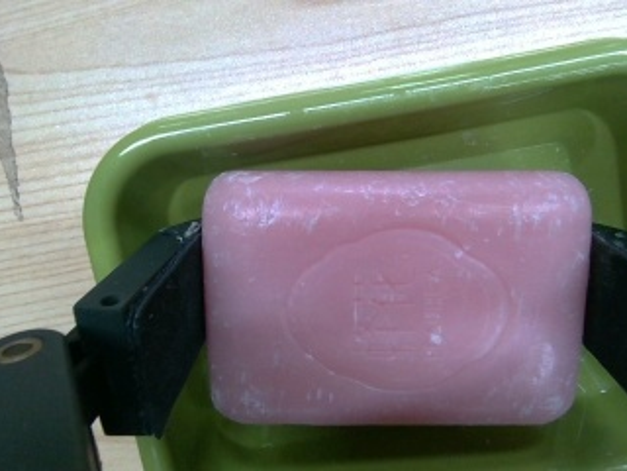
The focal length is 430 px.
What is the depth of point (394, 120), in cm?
8.8
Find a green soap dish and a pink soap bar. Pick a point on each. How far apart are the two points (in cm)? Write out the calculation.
Green soap dish: at (600, 110), depth ≈ 9.8 cm
Pink soap bar: at (394, 281), depth ≈ 7.3 cm
Gap in the image plane ≈ 6.2 cm
Depth gap = 9.8 - 7.3 = 2.5 cm
Distance = sqrt(gap in the image plane^2 + depth gap^2) = sqrt(6.2^2 + 2.5^2) = 6.7 cm
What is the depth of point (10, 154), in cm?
12.1
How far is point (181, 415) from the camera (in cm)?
8.7
